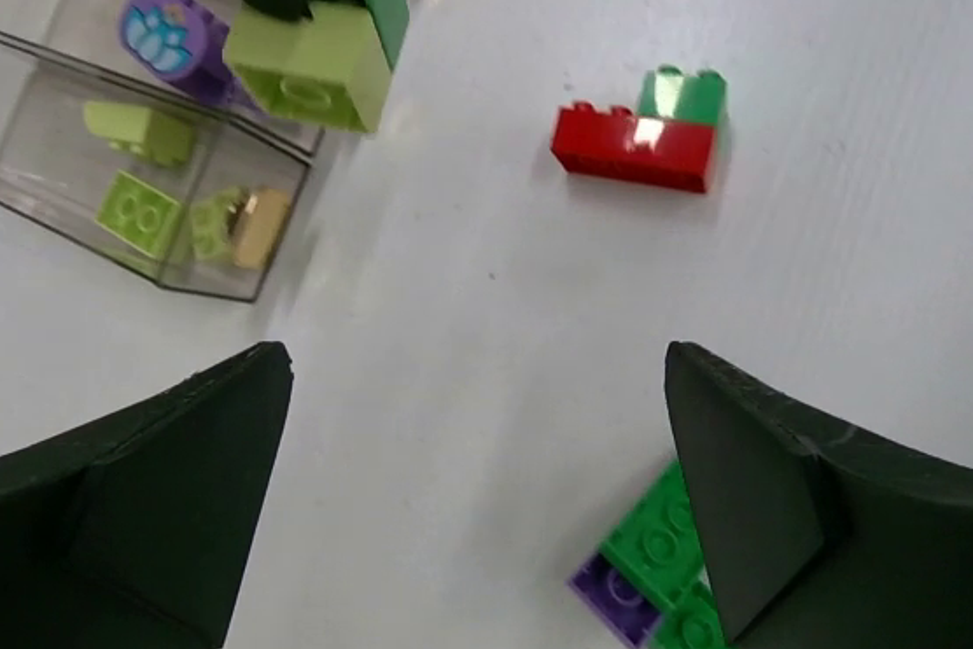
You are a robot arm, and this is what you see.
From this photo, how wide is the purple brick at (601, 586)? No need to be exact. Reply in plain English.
Approximately 16 millimetres.
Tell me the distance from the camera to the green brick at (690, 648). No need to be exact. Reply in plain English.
245 millimetres, roughly.
